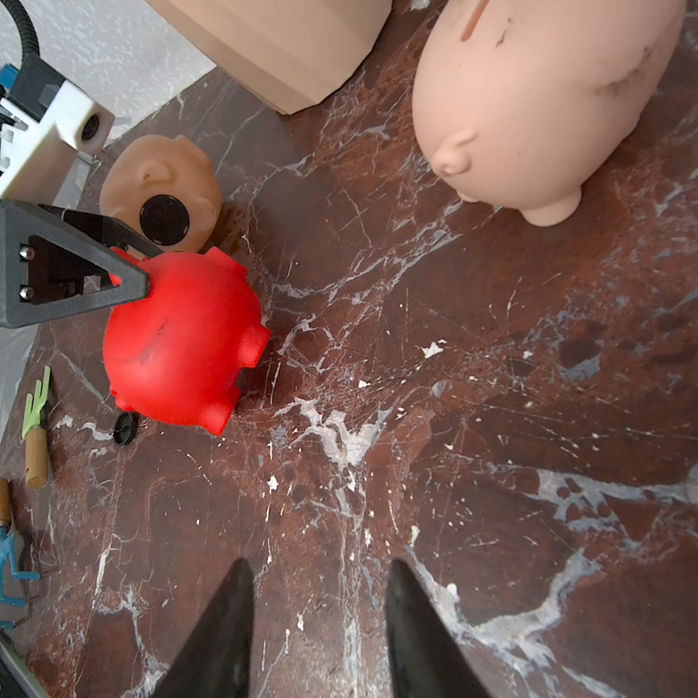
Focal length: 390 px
<question>Which way would you flick the peach-tan piggy bank at (541, 103), left or right from the camera's view, to widen its gap to the red piggy bank at (181, 344)?</question>
<answer>right</answer>
<question>Which way should the gripper drift, right or left, to bump into the peach-tan piggy bank at (541, 103)?</question>
<answer>right</answer>
<question>Would the horizontal pixel coordinate of the centre be smaller than that of the red piggy bank at (181, 344)?</question>
<answer>no</answer>
